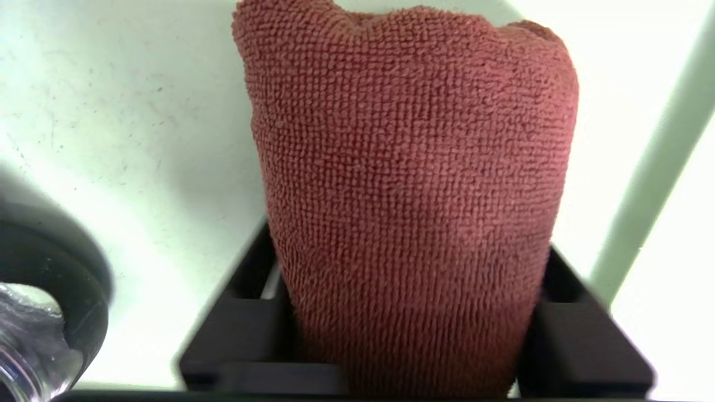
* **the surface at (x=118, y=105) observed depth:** 117 millimeters
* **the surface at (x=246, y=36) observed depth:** 69 millimeters
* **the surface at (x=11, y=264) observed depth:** 113 millimeters
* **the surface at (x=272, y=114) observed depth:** 69 millimeters
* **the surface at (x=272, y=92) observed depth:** 68 millimeters
